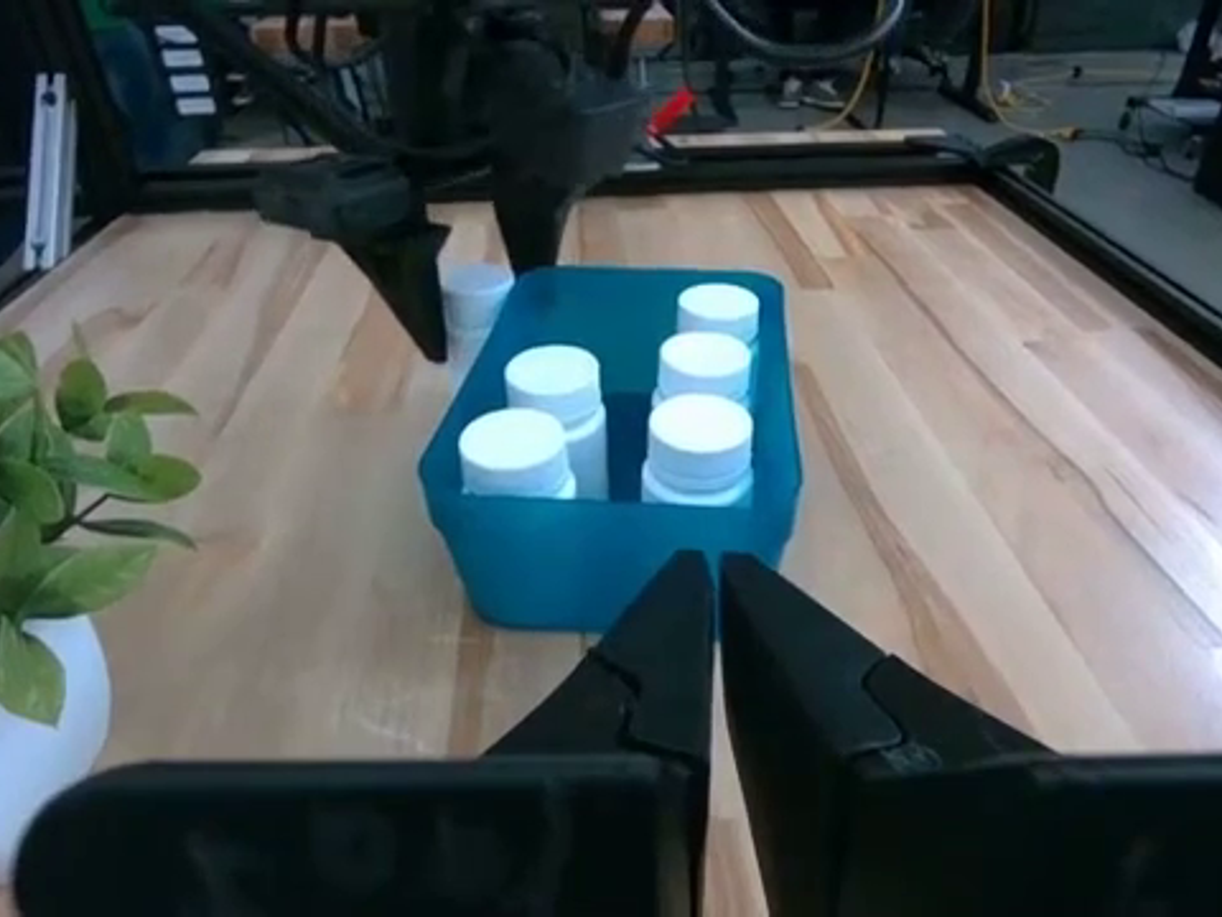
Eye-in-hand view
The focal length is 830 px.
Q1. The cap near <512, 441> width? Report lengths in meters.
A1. 0.035 meters

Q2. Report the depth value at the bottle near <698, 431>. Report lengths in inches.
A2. 11.0 inches

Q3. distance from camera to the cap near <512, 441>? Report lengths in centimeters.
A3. 27.8 centimeters

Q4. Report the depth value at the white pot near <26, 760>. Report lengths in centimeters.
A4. 21.9 centimeters

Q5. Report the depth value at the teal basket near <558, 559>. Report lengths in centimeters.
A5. 27.4 centimeters

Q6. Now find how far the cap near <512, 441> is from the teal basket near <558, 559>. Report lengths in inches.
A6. 1.7 inches

